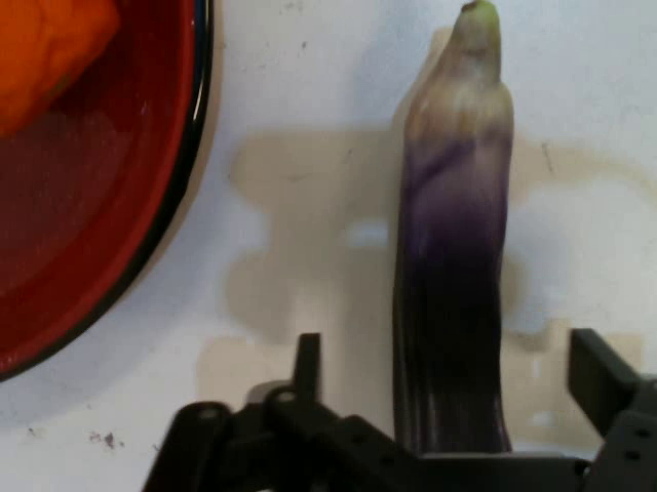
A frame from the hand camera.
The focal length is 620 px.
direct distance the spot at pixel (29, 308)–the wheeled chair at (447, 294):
Not in frame
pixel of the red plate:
(103, 205)
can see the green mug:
No
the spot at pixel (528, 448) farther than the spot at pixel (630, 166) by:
31 mm
